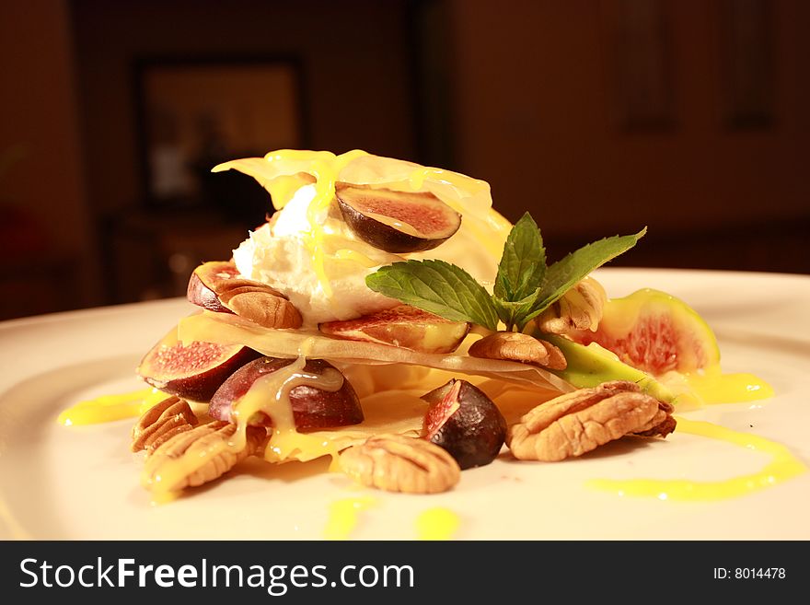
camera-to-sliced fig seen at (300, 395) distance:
32.8 centimetres
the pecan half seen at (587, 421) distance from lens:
31.4 centimetres
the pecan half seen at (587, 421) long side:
3.8 centimetres
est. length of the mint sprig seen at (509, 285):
6.9 centimetres
